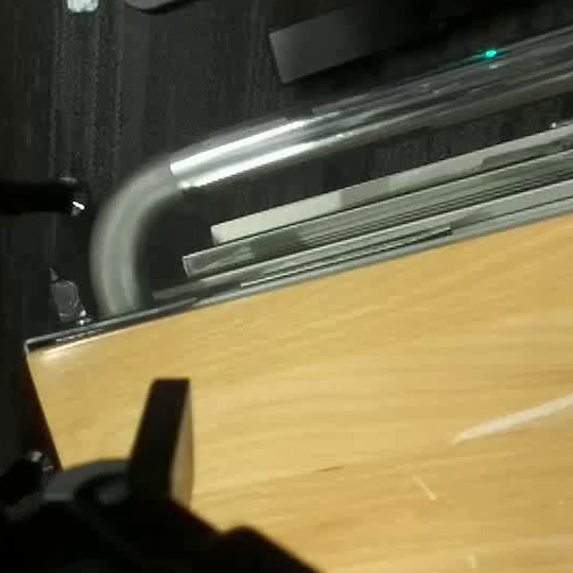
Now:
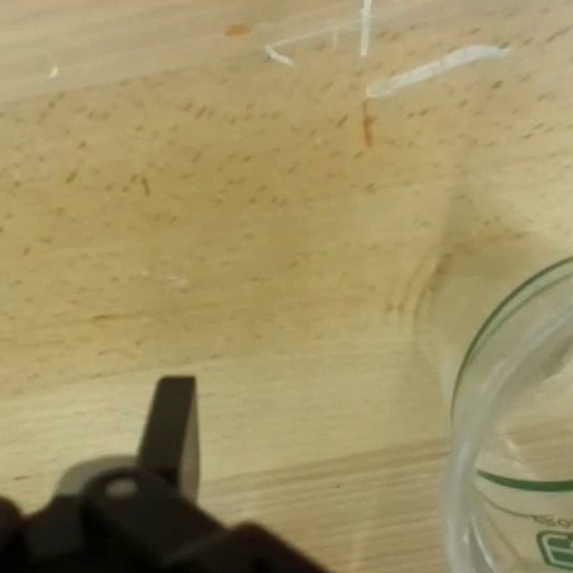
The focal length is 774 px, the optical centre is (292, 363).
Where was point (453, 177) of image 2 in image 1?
out of view
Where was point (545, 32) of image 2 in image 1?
out of view
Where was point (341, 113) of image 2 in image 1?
out of view
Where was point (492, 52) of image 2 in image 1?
out of view
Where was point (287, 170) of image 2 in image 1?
out of view
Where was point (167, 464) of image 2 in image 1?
on the gripper
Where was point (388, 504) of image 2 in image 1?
out of view
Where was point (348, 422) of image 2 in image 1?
out of view
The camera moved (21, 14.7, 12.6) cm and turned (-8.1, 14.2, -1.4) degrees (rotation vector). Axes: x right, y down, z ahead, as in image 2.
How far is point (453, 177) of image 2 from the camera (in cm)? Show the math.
Same point in image 1: out of view, so can't triangulate
Depth by eye ≈ 23.3 cm
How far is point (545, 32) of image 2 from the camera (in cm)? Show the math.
Same point in image 1: out of view, so can't triangulate
Depth by eye ≈ 22.0 cm
